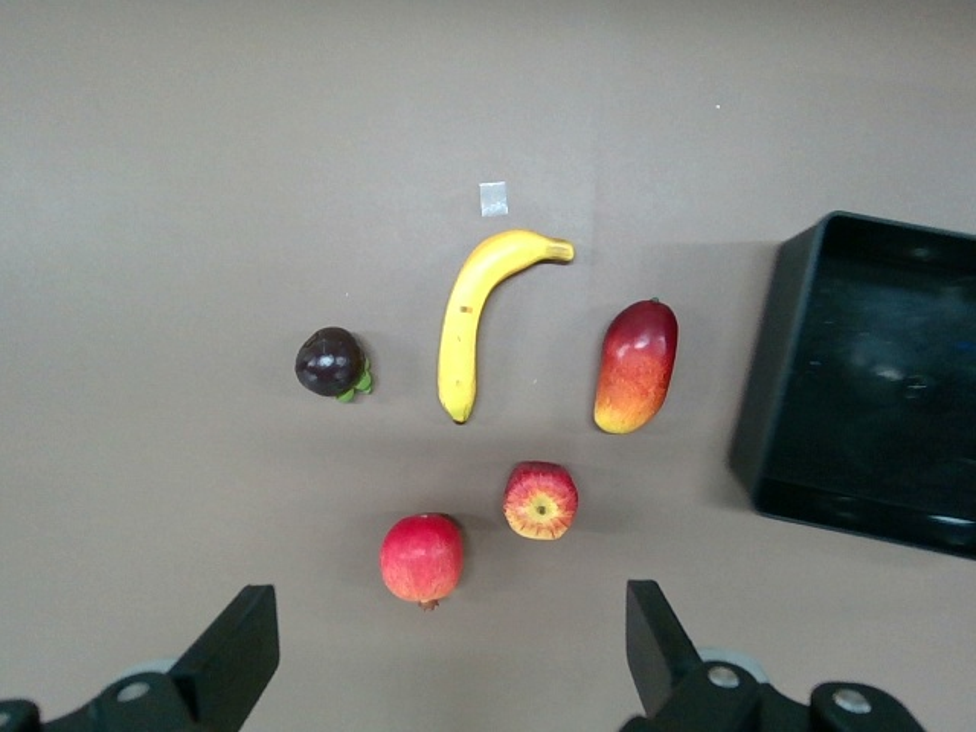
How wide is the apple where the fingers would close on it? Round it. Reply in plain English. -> roughly 6 centimeters
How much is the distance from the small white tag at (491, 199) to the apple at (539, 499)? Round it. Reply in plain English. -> It's about 27 centimeters.
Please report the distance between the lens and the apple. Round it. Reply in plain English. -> It's roughly 51 centimeters from the lens.
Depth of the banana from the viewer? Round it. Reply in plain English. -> About 51 centimeters.
